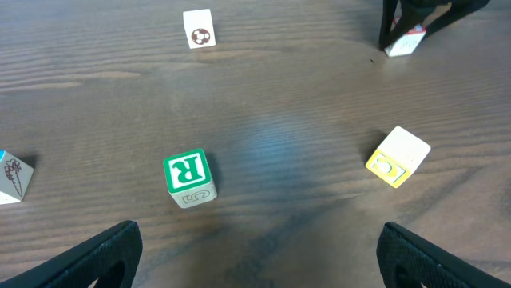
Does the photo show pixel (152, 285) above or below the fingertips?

below

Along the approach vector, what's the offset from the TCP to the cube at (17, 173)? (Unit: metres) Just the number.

0.101

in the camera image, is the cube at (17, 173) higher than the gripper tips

yes

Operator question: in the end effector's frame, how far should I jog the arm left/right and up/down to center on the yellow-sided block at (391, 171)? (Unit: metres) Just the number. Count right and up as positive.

[0.103, -0.034]

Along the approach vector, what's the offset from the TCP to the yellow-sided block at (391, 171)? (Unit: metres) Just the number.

0.098

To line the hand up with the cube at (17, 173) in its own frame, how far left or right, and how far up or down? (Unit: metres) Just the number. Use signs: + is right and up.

[-0.190, -0.037]

